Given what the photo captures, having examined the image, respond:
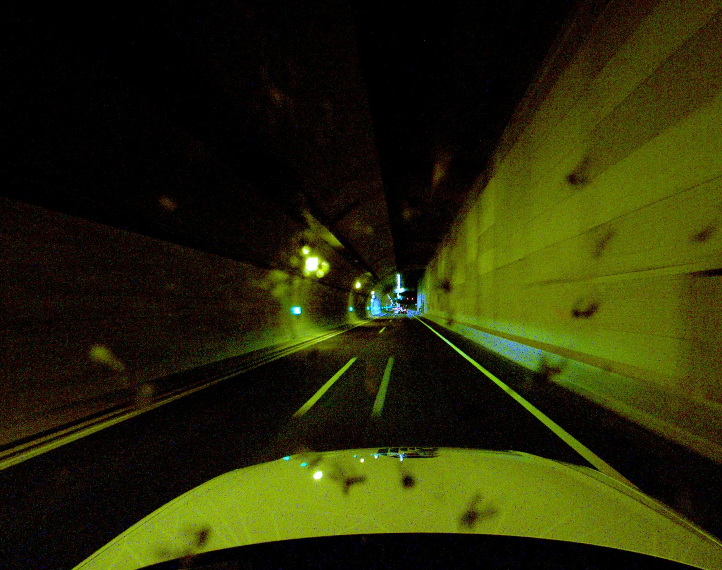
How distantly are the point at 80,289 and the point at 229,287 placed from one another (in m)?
5.51

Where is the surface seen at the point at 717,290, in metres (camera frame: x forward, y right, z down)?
(4.37, 4.63, 0.07)

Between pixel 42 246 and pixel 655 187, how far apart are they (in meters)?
9.39

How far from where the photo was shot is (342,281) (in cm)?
3121

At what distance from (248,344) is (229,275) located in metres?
2.49

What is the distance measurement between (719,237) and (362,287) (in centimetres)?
4123

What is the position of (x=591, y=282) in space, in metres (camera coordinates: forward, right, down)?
(7.24, 4.74, -0.04)

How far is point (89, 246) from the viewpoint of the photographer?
721 centimetres

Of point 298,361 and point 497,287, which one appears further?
point 497,287

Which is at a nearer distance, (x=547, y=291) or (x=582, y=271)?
(x=582, y=271)

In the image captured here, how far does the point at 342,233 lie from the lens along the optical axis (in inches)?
830

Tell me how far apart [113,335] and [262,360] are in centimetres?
447

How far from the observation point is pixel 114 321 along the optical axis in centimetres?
779

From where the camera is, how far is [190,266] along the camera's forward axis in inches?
403

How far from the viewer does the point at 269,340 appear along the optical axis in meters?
15.1

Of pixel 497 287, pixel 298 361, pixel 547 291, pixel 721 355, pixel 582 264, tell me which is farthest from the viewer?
pixel 497 287

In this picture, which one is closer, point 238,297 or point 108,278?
point 108,278

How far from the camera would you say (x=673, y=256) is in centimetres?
488

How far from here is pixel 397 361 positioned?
10.5 metres

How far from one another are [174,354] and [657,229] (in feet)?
32.8

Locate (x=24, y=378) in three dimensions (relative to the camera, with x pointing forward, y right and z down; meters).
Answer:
(5.90, -4.75, 1.35)

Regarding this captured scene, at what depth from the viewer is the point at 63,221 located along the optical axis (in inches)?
260

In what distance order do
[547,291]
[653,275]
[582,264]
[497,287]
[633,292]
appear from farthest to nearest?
[497,287] > [547,291] > [582,264] > [633,292] > [653,275]
